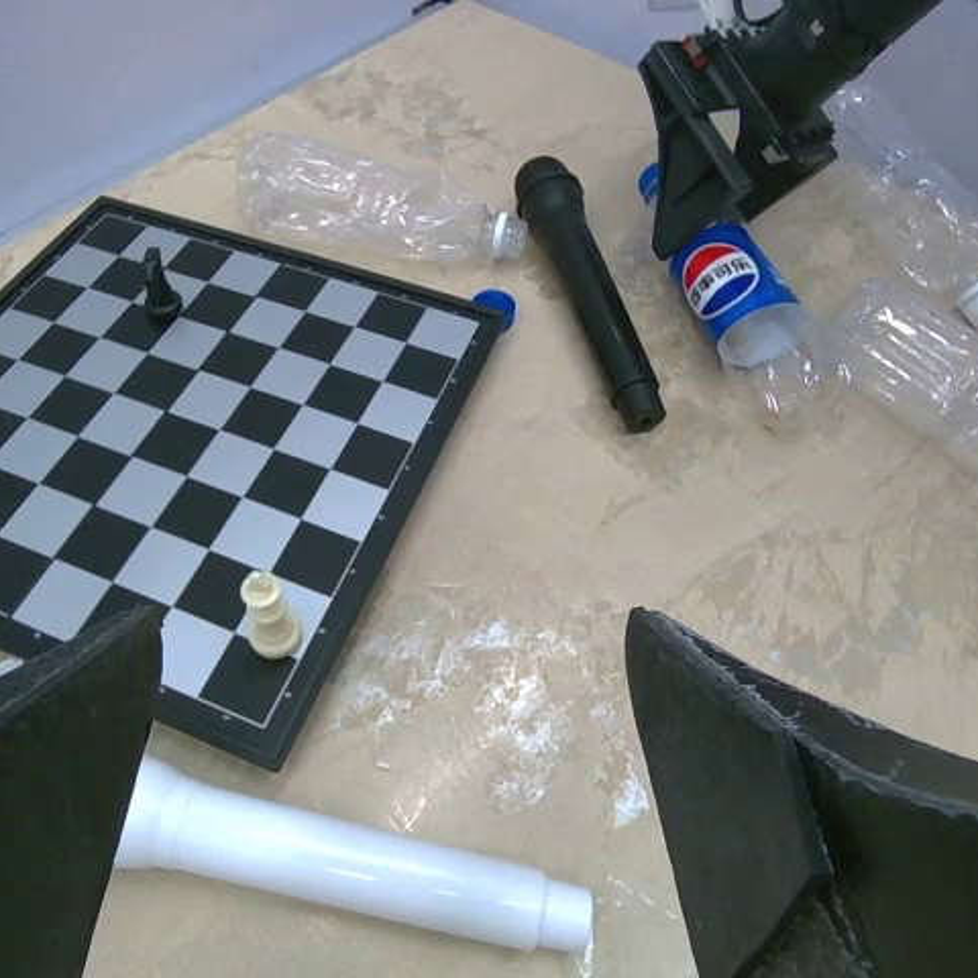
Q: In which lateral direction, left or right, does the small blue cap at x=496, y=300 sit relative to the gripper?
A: right
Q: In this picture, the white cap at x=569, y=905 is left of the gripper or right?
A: right
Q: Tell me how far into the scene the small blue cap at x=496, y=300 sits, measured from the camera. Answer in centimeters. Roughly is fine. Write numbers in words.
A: fifty-three centimetres
